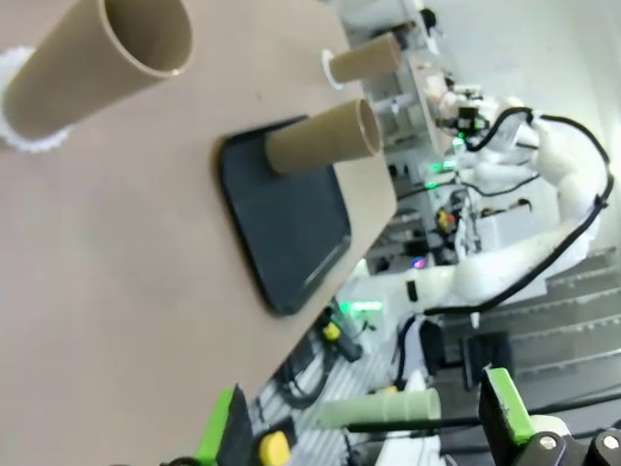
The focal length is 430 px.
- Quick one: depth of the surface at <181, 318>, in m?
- It's roughly 0.429m from the lens.
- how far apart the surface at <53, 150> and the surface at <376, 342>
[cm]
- About 95.0cm.
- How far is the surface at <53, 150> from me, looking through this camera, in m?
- Depth: 0.324m.
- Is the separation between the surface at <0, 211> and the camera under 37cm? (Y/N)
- Y.
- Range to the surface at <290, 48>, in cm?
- Estimated at 77.6cm.
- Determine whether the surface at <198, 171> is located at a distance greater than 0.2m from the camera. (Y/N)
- Y.
